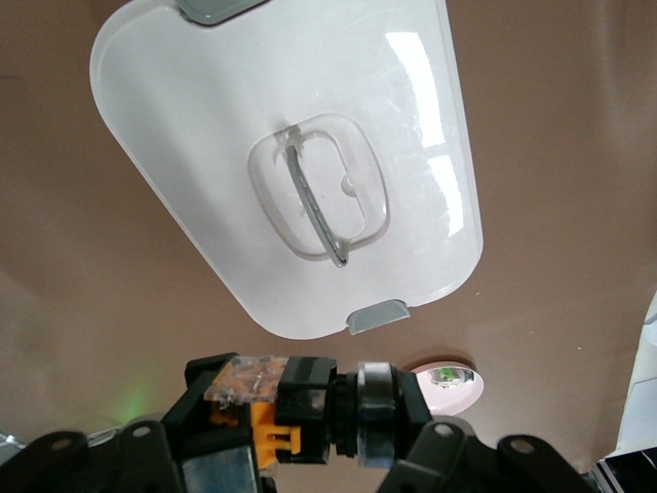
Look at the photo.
**Question:** Depth reading at the spot at (619, 58), in cm? Number only.
**Answer:** 42.4

**Question:** Give me the range from the camera to the spot at (198, 475). (Unit: cm) Number only.
**Answer:** 11.2

**Question:** Check the photo: how much farther is the spot at (116, 212) than the spot at (395, 433), in cm? Number only.
**Answer:** 35.3

**Question:** Distance, the spot at (108, 108) to the spot at (331, 387), in cm? Number only.
**Answer:** 23.9

**Question:** Between the spot at (331, 387) and the spot at (108, 108), what's closest to the camera?
**Answer:** spot at (331, 387)

